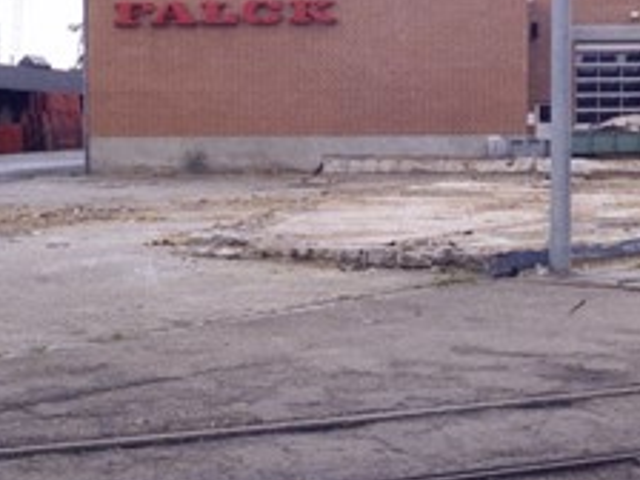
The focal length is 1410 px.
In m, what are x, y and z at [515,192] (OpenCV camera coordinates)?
(4.41, -1.06, 31.58)

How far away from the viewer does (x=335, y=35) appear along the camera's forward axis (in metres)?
48.8

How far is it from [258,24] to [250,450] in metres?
42.4

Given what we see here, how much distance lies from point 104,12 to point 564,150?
1433 inches

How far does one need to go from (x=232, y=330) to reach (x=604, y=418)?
4.36 metres

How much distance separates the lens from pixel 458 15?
48.5 m

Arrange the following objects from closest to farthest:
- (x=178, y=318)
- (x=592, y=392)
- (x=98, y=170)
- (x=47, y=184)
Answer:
(x=592, y=392)
(x=178, y=318)
(x=47, y=184)
(x=98, y=170)

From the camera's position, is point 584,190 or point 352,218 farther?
point 584,190

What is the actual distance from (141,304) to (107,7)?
1478 inches

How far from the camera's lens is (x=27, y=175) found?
4580 centimetres

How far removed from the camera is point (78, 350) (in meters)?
11.0

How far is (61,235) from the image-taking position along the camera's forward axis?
22314mm

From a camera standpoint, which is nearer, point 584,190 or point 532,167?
point 584,190

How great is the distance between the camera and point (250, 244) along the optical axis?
1862 centimetres

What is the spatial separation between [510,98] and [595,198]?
763 inches

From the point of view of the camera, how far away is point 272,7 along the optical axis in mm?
48876

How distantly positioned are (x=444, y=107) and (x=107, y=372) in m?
39.5

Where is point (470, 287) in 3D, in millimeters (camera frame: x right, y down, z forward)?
(1534, 481, 14372)

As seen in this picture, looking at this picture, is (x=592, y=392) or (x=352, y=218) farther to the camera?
(x=352, y=218)

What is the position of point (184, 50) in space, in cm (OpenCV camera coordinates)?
(-467, -658, 4919)

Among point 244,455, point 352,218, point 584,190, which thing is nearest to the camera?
point 244,455

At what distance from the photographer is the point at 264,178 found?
4357 centimetres

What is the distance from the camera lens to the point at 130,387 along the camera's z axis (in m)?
9.40
